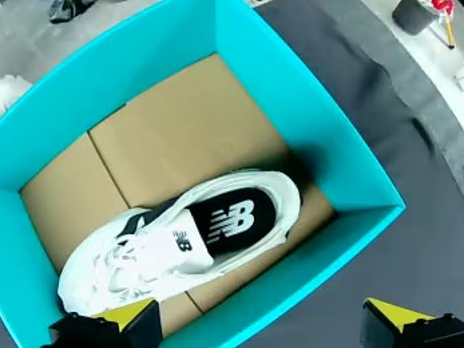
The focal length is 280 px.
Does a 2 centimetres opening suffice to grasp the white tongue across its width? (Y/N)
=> N
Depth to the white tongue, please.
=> around 23 centimetres
